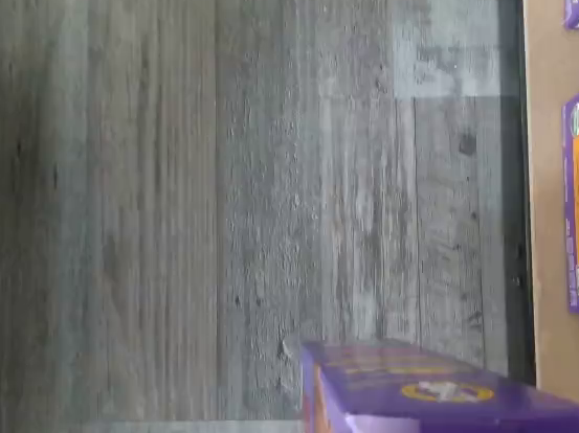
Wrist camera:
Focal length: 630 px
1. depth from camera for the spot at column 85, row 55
0.508 meters
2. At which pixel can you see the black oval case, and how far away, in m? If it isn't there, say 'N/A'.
N/A
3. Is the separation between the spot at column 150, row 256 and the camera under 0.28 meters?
No
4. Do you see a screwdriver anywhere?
No
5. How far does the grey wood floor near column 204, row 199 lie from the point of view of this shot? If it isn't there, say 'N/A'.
0.493 meters
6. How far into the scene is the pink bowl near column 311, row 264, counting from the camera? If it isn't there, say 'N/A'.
N/A
